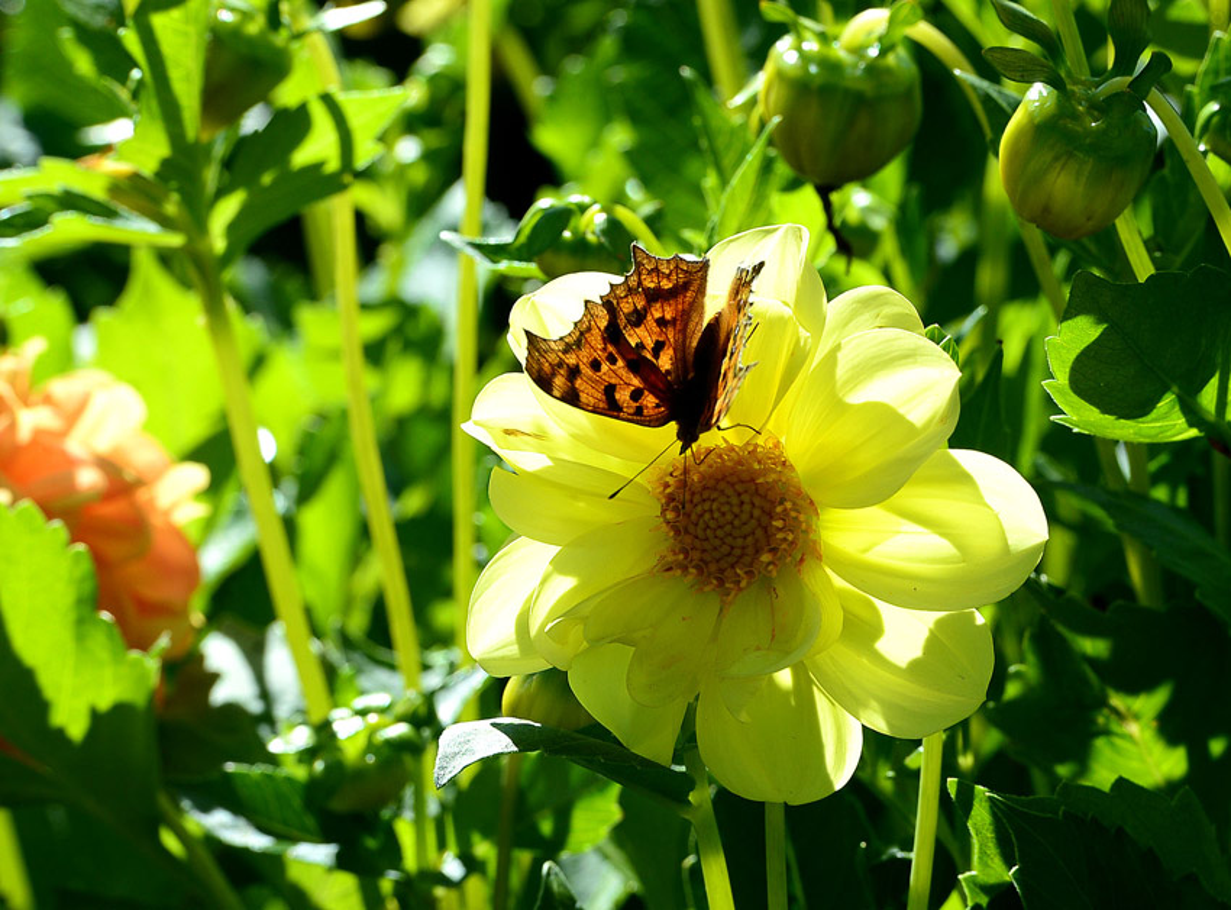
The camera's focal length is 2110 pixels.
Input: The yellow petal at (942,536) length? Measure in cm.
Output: 3.4 cm
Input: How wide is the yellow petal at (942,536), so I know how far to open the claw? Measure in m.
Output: 0.023 m
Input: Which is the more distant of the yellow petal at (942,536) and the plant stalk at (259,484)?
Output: the plant stalk
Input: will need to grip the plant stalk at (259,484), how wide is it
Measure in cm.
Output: 0.6 cm
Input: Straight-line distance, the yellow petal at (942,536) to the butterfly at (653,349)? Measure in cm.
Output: 5.4 cm
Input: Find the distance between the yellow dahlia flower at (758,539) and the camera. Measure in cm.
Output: 35.1 cm
